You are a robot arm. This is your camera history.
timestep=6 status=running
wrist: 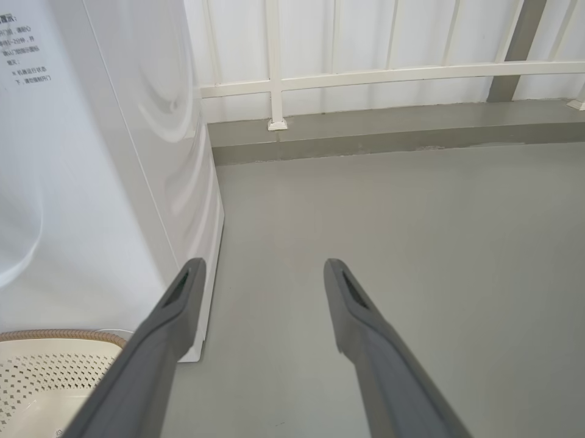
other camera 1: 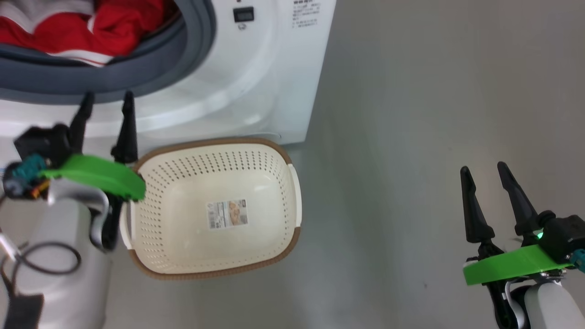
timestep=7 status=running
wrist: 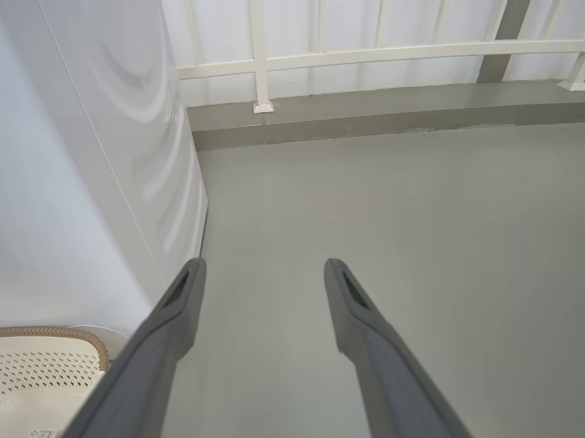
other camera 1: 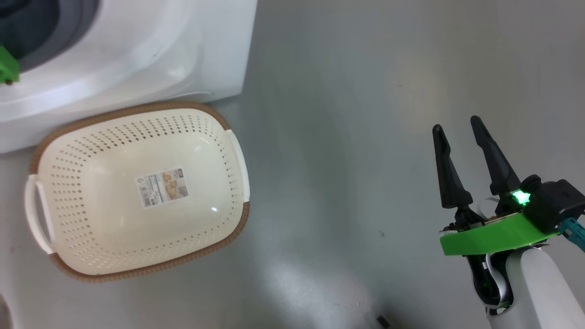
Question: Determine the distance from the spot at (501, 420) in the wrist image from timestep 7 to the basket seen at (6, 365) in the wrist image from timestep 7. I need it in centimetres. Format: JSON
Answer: {"answer_cm": 73.4}

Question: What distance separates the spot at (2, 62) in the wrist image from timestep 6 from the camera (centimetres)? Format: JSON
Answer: {"answer_cm": 20.0}

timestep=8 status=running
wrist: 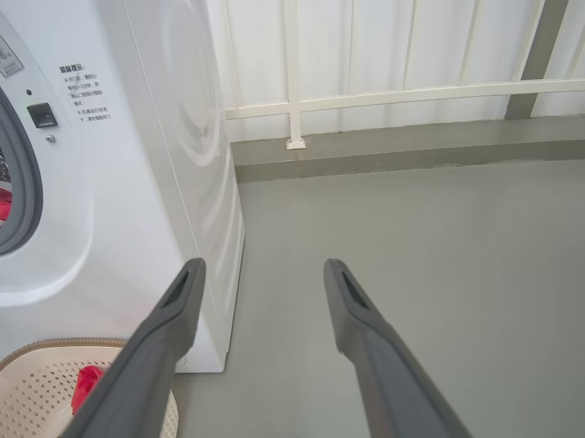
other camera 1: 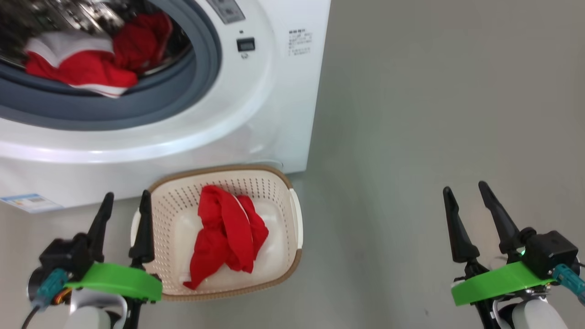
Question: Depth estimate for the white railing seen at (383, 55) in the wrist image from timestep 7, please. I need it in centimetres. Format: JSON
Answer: {"answer_cm": 114.1}

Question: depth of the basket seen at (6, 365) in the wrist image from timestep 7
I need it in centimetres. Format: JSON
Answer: {"answer_cm": 38.1}

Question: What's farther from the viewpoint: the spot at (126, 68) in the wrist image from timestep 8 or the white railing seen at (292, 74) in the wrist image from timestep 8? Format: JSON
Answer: {"answer": "white railing seen at (292, 74) in the wrist image from timestep 8"}

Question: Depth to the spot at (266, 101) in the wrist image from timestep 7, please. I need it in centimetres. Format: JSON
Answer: {"answer_cm": 114.3}

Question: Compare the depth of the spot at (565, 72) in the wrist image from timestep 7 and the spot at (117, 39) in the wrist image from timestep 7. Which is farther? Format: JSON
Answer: {"answer": "spot at (565, 72) in the wrist image from timestep 7"}

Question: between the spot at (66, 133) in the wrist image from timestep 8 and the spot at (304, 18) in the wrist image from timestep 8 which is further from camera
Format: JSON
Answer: {"answer": "spot at (304, 18) in the wrist image from timestep 8"}

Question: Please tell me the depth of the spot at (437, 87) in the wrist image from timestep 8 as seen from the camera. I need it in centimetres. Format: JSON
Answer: {"answer_cm": 121.3}

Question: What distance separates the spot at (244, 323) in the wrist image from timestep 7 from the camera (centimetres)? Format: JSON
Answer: {"answer_cm": 53.3}

